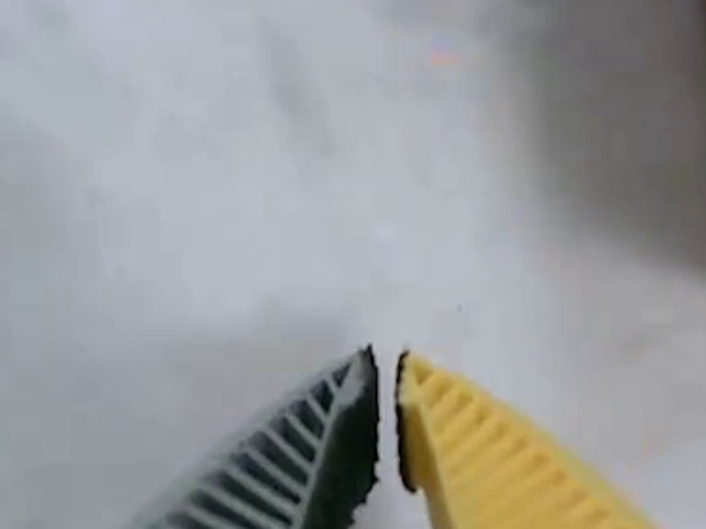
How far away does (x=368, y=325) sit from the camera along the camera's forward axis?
15.6 cm

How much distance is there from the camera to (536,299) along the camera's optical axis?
5.97 inches

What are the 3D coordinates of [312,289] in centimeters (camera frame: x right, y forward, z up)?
(-0.7, 15.9, -0.5)

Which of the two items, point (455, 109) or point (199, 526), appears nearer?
point (199, 526)

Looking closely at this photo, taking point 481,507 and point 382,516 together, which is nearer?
point 481,507

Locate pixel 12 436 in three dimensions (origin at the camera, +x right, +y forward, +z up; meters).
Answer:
(-0.062, 0.164, -0.031)

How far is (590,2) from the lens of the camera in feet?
0.517

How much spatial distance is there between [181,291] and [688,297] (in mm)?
93

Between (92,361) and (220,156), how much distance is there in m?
0.045

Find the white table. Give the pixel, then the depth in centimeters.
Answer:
(171, 53), 17.0 centimeters

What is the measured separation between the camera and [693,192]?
0.491ft

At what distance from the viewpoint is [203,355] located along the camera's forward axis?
6.31 inches

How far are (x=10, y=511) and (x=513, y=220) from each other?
0.105m

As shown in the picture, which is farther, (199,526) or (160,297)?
(160,297)

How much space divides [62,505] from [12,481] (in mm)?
11

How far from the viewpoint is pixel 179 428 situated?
159 mm

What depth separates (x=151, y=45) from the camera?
0.560 ft

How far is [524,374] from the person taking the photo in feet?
0.493
